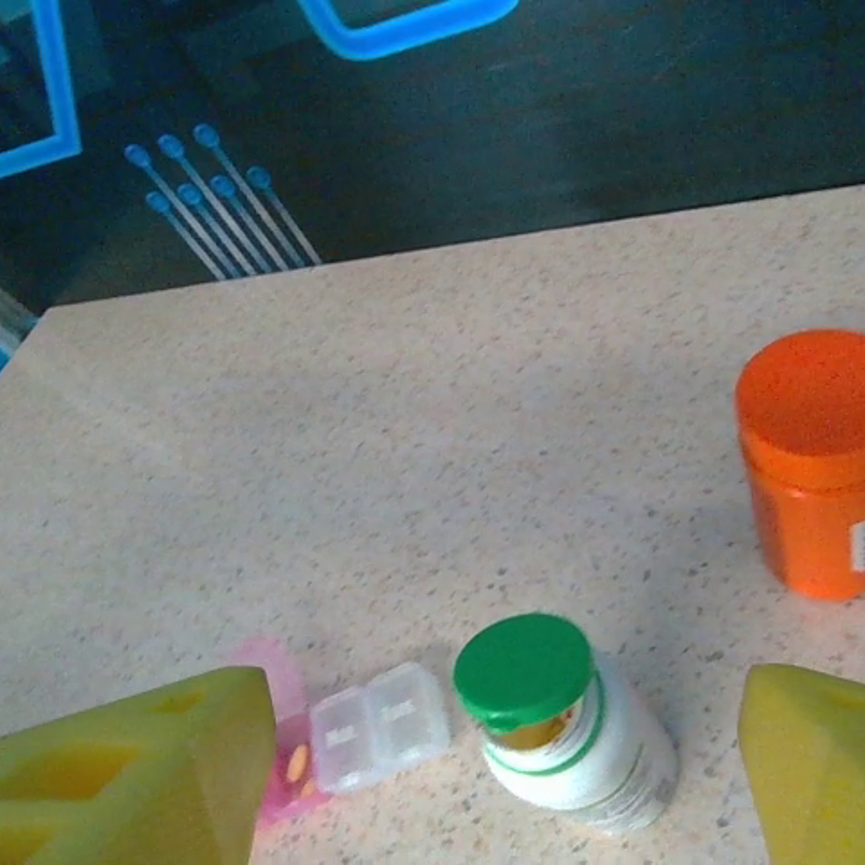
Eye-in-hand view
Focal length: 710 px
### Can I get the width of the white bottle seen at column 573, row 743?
~1.9 inches

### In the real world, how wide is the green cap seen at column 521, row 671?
~1.5 inches

